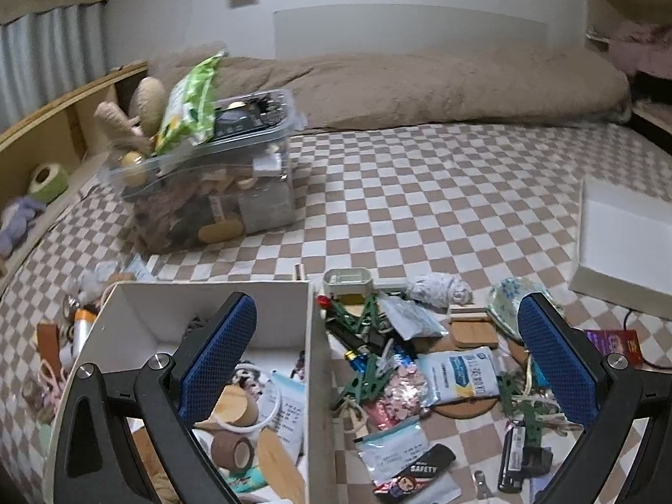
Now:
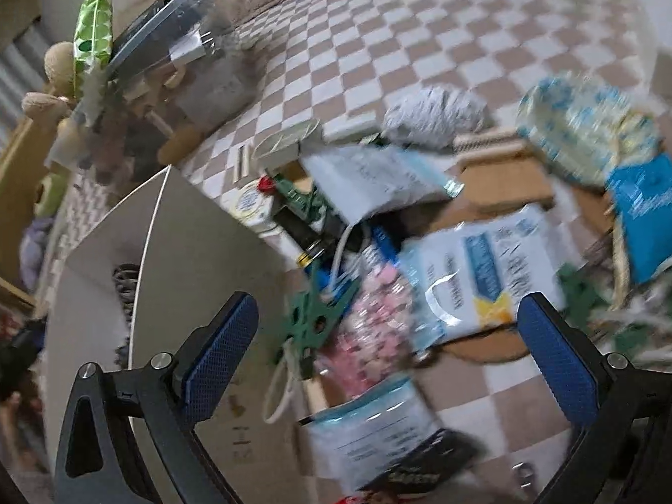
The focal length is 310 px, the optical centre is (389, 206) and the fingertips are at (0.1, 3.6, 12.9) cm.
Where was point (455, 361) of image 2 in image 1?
[440, 416]
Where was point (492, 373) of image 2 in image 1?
[459, 423]
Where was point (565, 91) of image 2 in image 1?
[515, 287]
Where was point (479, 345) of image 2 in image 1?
[455, 407]
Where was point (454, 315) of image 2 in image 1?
[444, 390]
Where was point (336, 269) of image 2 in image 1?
[382, 362]
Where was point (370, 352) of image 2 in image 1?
[401, 404]
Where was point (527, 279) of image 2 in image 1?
[481, 378]
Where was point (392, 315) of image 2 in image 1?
[415, 387]
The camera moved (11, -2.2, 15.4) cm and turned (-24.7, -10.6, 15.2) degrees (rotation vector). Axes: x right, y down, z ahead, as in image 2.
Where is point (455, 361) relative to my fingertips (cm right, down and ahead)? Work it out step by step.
Match in image 1: (440, 416)
Lens distortion: too large to triangulate
Depth ≈ 15.6 cm
Right of the camera ≈ 3.7 cm
Down from the camera ≈ 8.7 cm
Offset = (right, down, depth) - fingertips = (3.7, 8.7, 15.6) - (0.1, 3.6, 12.9) = (3.6, 5.1, 2.7) cm
Would the fingertips close on that exact spot? no
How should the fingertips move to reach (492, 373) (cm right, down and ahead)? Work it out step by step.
Match in image 1: (459, 423)
Lens distortion: too large to triangulate
Depth ≈ 14.5 cm
Right of the camera ≈ 5.6 cm
Down from the camera ≈ 9.1 cm
Offset = (right, down, depth) - fingertips = (5.6, 9.1, 14.5) - (0.1, 3.6, 12.9) = (5.5, 5.5, 1.6) cm
Would the fingertips close on that exact spot? no
